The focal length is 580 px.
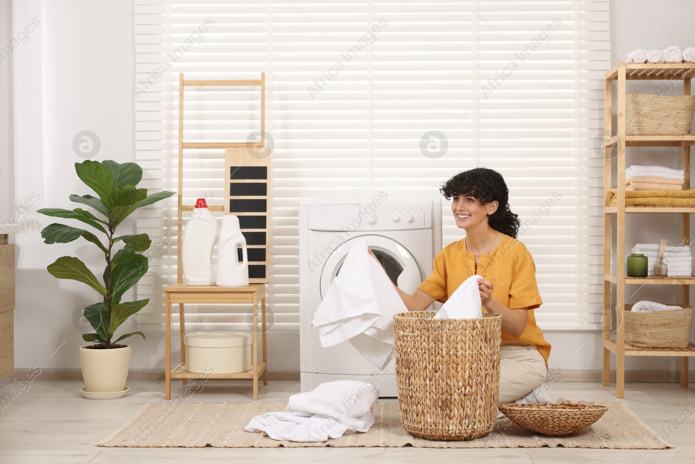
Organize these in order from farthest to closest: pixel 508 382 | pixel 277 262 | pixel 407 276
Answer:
pixel 277 262 > pixel 407 276 > pixel 508 382

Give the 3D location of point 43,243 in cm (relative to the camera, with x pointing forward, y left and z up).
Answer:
(309, 161, -6)

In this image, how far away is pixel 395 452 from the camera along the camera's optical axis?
1.92m

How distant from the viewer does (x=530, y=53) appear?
306 centimetres

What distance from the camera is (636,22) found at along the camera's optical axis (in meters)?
3.03

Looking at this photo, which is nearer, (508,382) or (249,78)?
(508,382)

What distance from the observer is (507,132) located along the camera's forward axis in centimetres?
307

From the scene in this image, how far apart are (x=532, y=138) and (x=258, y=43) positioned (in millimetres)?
1531

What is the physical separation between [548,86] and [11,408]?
2.99 meters

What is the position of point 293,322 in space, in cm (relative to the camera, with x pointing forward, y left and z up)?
(305, 28, -47)

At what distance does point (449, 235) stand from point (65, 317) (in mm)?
2079

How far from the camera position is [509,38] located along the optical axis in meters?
3.06

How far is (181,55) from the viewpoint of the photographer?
3.08m

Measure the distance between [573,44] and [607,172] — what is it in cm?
70

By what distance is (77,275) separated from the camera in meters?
2.75

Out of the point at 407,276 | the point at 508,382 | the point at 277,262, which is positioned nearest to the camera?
the point at 508,382

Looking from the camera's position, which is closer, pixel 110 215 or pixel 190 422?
pixel 190 422

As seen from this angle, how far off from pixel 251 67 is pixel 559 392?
2248 millimetres

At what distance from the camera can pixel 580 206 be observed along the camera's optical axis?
3.04 metres

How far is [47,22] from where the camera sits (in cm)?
308

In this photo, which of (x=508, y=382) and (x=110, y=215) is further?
(x=110, y=215)

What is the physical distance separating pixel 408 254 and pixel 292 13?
4.79 feet

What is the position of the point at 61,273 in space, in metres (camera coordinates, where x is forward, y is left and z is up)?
(2.73, 1.34, -0.19)
